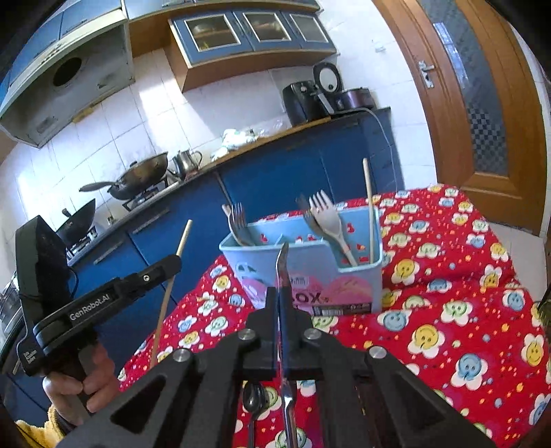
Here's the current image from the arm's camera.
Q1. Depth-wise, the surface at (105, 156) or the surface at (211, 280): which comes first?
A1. surface at (211, 280)

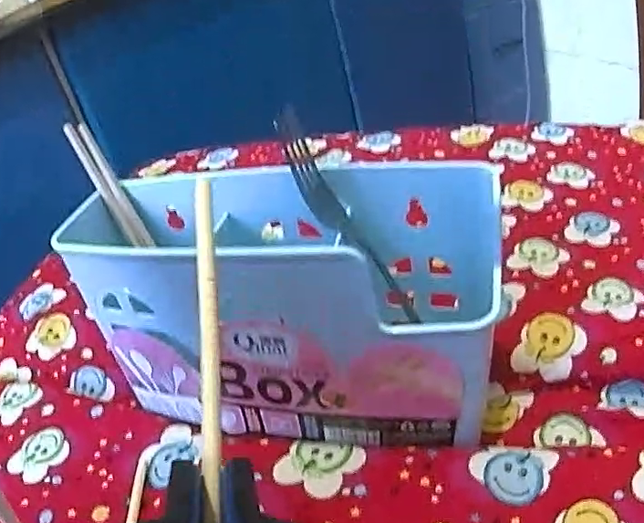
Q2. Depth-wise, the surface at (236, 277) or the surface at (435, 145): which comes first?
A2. surface at (236, 277)

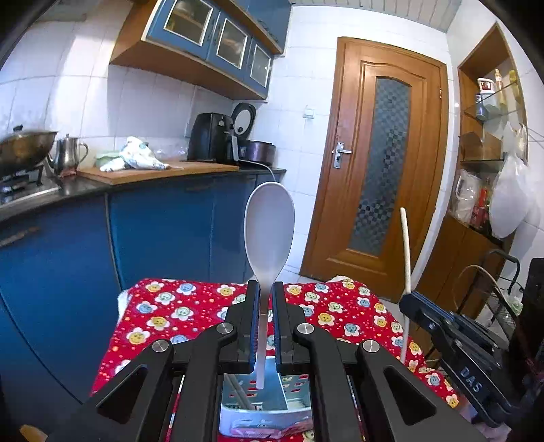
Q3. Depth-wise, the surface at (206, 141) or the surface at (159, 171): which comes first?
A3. surface at (159, 171)

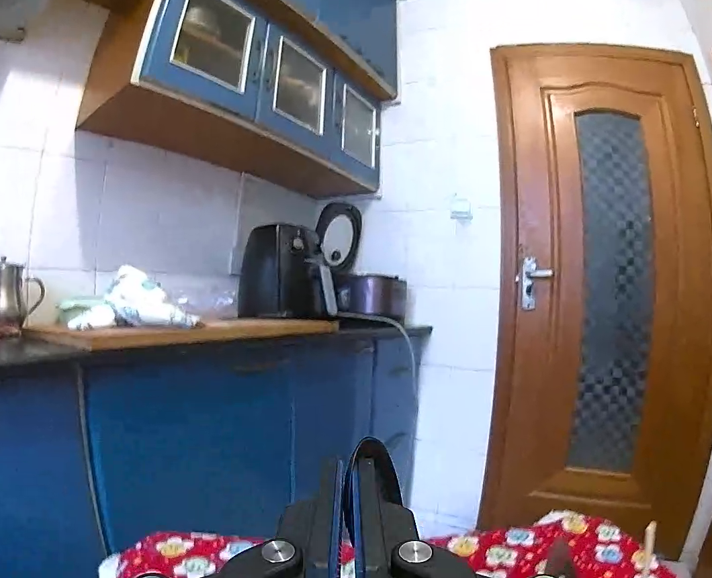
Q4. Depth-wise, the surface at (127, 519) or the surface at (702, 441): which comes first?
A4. surface at (127, 519)

